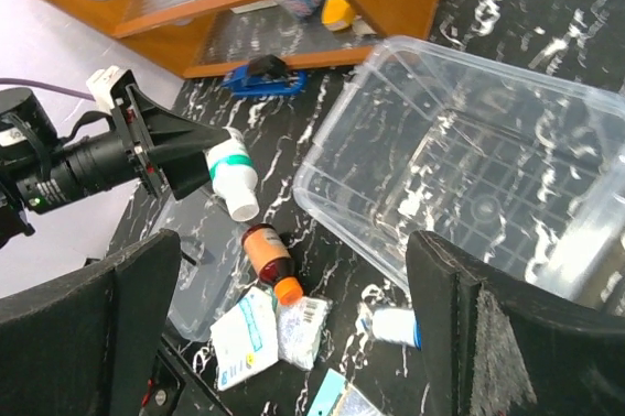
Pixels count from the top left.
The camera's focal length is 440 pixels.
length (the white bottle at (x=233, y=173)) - 84 mm
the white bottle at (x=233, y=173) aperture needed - 42 mm
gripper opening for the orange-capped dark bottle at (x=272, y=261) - 40 mm
